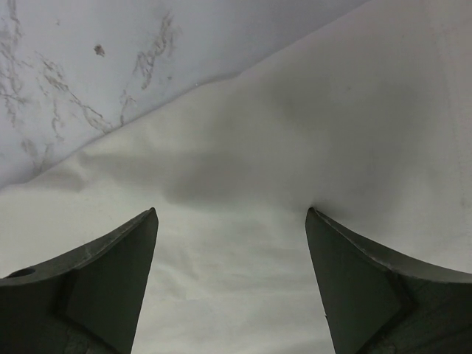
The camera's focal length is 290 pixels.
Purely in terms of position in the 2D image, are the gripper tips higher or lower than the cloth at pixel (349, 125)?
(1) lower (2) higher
1
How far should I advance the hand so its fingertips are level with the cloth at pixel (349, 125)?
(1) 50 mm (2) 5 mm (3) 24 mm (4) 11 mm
3
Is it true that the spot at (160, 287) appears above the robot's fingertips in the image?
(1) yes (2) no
2
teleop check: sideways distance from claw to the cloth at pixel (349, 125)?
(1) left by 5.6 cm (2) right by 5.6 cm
2
